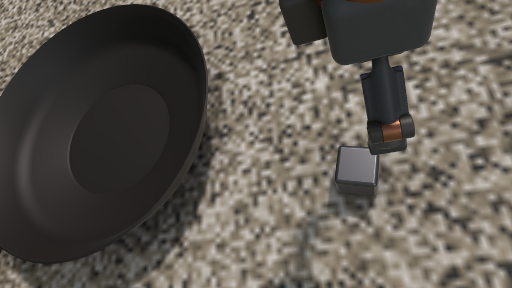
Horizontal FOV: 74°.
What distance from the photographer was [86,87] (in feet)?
2.192

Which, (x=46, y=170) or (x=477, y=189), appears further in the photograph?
(x=46, y=170)

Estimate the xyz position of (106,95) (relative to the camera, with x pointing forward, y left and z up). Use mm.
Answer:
(659, 289, 94)

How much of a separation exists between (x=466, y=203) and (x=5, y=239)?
632 mm

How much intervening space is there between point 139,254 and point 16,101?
387mm

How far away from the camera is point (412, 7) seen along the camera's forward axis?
15.4 centimetres

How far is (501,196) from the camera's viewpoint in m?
0.393

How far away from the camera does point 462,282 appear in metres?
0.376

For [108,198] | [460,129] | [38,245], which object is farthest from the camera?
[108,198]

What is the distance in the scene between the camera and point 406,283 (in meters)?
0.393

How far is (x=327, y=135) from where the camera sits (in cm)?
49.0

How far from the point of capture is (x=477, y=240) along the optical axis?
15.18 inches

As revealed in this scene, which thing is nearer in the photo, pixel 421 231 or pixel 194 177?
pixel 421 231

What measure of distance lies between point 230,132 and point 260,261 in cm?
20.2

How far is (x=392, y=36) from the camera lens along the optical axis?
17.1cm

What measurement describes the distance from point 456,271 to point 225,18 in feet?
1.764

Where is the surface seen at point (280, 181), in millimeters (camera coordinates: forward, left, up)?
(487, -35, -54)

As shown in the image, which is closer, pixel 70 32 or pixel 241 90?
pixel 241 90

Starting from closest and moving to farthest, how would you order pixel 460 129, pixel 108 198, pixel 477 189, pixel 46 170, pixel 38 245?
pixel 477 189
pixel 460 129
pixel 38 245
pixel 108 198
pixel 46 170

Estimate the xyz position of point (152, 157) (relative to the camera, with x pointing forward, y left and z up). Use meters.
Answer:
(0.568, 0.172, -0.022)

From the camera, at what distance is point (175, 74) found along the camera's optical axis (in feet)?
1.963

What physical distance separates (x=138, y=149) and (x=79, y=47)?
0.252 m

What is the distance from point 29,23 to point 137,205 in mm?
644
